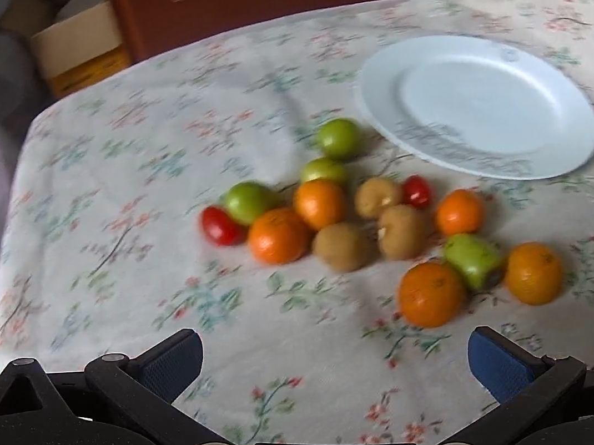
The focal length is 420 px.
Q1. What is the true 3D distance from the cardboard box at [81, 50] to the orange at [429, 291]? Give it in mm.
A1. Close to 531 mm.

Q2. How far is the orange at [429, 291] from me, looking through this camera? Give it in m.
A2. The camera is 0.193 m from the orange at [429, 291].

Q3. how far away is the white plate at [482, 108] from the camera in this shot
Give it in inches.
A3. The camera is 12.5 in from the white plate at [482, 108].

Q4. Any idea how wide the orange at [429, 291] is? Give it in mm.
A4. The orange at [429, 291]: about 33 mm.

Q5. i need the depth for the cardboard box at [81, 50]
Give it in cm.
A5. 43.8 cm.

